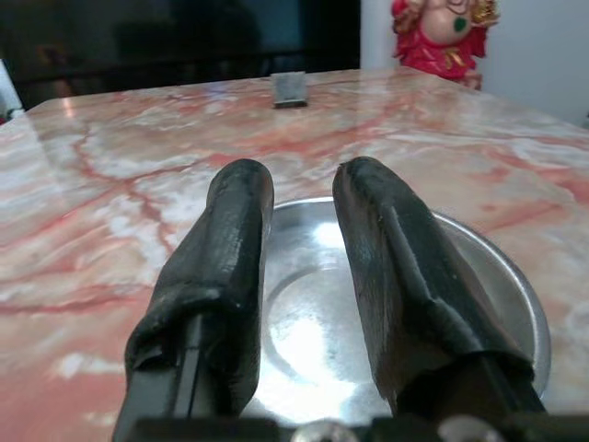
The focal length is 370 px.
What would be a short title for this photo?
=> Gripper above a metal plate
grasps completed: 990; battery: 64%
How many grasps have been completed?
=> 990 grasps have been completed.
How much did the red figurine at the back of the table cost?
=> The photo doesn't show what the figurine cost, so I can't tell.
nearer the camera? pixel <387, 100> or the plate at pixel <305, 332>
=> the plate at pixel <305, 332>
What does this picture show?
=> Two dark gripper fingers reach over a shiny metal plate on a marbled pinkish table, with a small grey block, a red and gold figurine and a dark screen farther back.
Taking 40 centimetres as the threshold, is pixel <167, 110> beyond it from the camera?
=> yep
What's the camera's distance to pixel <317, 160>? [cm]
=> 44.6 centimetres
